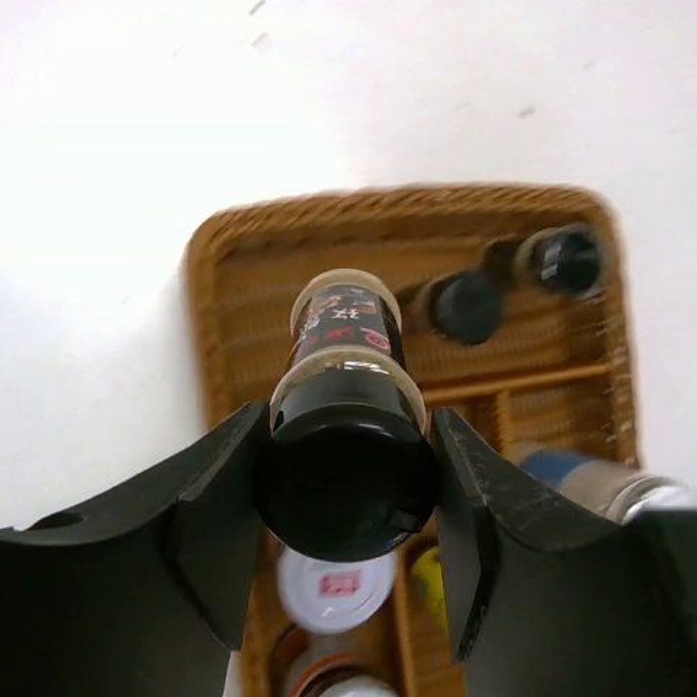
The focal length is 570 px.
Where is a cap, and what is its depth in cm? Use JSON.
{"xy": [328, 598], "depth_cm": 29.6}
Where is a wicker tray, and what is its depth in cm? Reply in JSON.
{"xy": [548, 381], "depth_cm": 38.5}
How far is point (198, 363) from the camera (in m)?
0.319
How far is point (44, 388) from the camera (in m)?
0.347
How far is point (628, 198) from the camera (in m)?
0.472
